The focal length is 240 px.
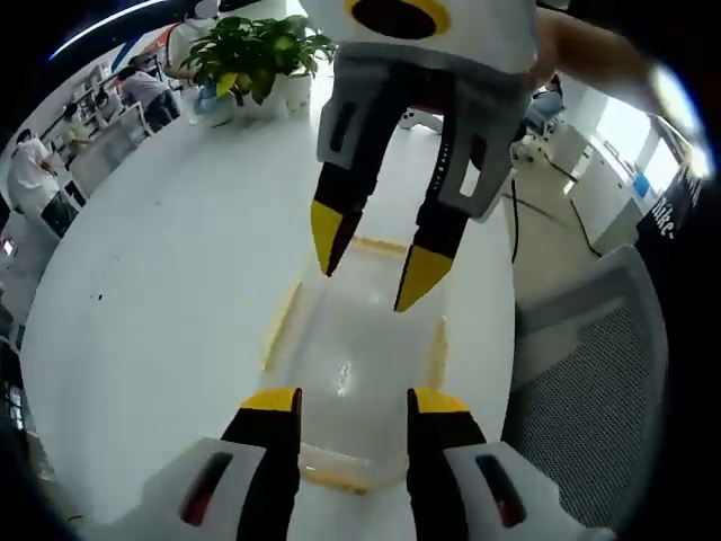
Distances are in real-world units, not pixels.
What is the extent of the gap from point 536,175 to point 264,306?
10.299ft

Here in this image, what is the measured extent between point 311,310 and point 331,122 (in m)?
0.181

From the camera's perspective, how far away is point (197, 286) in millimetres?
244

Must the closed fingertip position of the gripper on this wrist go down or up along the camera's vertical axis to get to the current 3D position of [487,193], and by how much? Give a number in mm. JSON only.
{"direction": "up", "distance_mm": 86}

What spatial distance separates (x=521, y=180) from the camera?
1.896m

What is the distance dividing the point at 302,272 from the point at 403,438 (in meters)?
0.201

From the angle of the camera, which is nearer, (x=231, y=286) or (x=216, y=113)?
(x=231, y=286)

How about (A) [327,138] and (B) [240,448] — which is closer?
(B) [240,448]

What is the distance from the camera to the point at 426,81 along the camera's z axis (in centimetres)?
7.8

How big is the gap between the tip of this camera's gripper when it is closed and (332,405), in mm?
94

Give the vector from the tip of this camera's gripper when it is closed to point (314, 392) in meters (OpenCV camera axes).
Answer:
(-0.036, 0.052, 0.073)

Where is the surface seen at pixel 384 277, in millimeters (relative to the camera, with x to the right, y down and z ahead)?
(30, -1, 261)

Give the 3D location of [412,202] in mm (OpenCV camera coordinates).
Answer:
(80, -111, 327)

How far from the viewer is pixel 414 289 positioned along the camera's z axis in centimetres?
11.9

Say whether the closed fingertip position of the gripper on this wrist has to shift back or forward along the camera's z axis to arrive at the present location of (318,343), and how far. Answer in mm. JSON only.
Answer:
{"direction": "forward", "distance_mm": 97}

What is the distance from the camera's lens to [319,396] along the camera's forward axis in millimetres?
196

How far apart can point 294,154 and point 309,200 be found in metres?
0.143

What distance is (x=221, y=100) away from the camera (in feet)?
1.447

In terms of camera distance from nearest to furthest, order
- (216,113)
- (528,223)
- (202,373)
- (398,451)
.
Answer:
(398,451) → (202,373) → (216,113) → (528,223)

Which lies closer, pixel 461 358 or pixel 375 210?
pixel 461 358

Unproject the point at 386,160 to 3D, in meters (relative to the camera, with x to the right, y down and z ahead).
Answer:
(0.052, -0.209, 0.384)

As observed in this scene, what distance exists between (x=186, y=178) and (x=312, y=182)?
11.31 inches

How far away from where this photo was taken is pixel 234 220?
30.0cm

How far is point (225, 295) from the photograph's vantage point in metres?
0.241

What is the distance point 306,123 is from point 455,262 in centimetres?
46.3

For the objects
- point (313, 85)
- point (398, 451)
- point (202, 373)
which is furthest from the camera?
point (313, 85)

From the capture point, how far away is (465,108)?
0.069 m
